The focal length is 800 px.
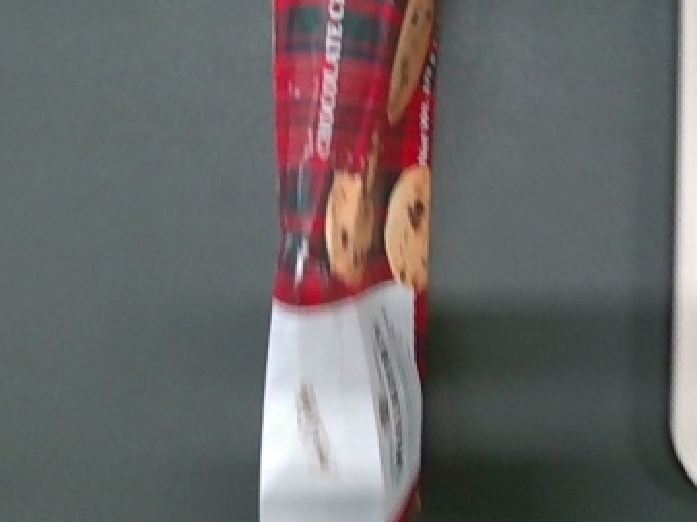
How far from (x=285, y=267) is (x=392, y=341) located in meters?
0.067

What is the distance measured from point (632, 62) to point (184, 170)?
0.180 m

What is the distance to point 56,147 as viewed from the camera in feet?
1.095

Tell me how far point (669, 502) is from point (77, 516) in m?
0.246

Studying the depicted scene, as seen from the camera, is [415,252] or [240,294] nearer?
[415,252]

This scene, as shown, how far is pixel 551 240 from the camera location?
12.18 inches

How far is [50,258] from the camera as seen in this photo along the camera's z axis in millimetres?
338

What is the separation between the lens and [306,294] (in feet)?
0.752

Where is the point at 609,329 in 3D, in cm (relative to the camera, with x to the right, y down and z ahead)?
(10.4, 2.7, 30.9)

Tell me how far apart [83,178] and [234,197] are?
0.062 m

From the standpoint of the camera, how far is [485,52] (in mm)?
308

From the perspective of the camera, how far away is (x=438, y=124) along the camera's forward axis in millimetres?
312

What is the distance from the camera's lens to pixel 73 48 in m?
0.329

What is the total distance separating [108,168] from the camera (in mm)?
331

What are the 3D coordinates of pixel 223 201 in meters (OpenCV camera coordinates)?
(-0.049, -0.024, 0.326)

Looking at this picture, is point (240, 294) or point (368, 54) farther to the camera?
point (240, 294)

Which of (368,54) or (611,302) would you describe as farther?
(611,302)
